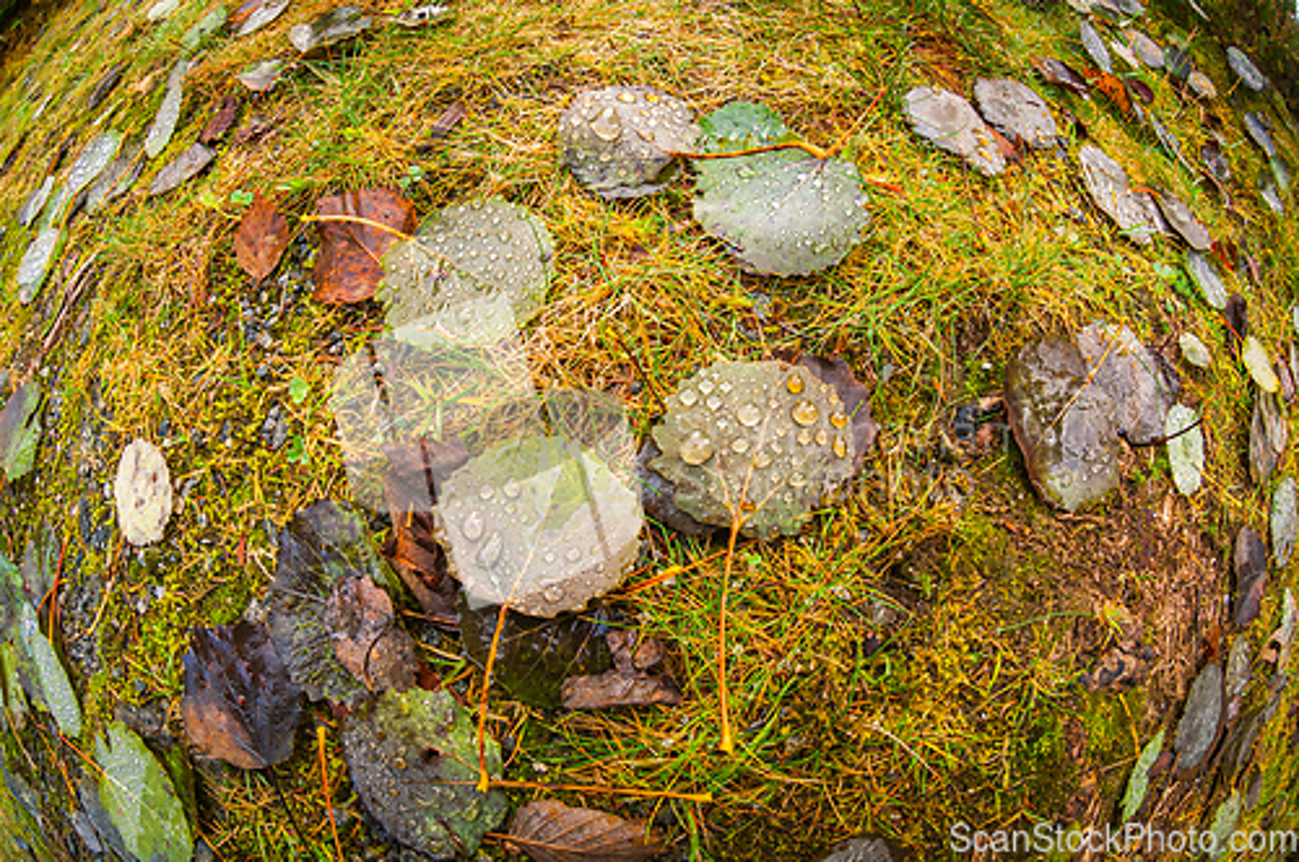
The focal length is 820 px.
Width-wise, the red-tinged leaf at (x=240, y=697) comes in at 3.8 centimeters.
The camera depth at the red-tinged leaf at (x=240, y=697) is 21.2 centimeters.
